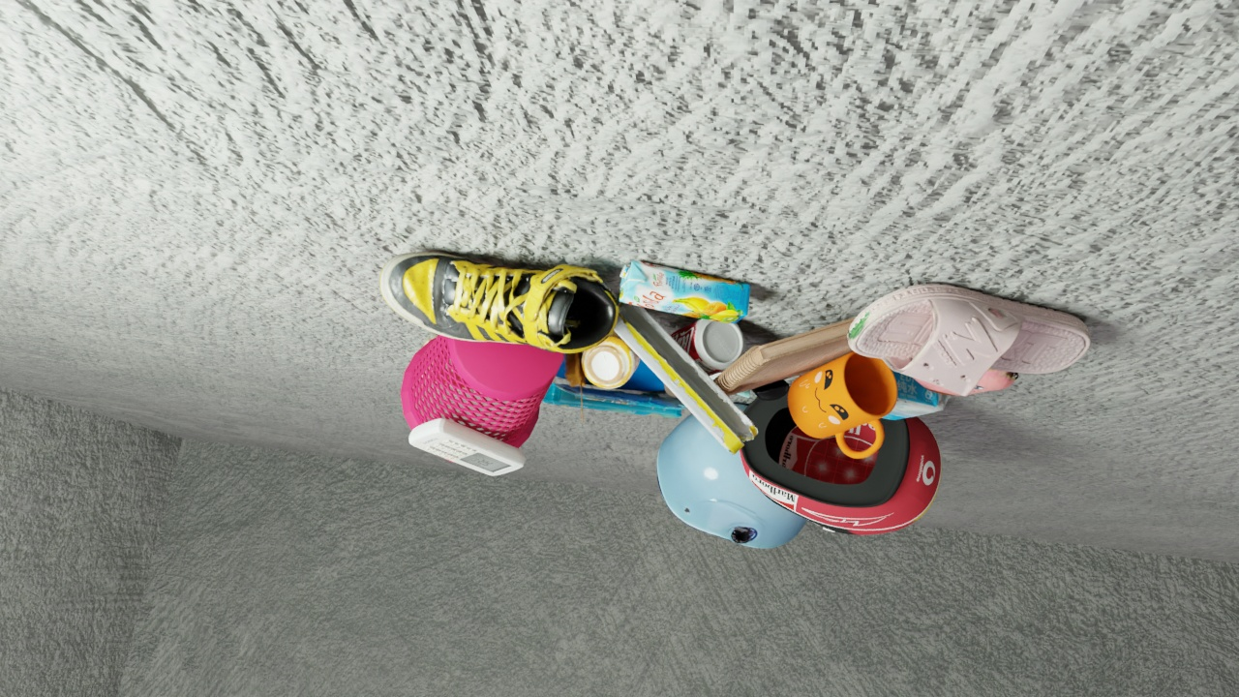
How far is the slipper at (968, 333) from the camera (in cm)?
83.3
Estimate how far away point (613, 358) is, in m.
1.024
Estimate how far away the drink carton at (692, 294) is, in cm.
87.4
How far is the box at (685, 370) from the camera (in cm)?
98.2
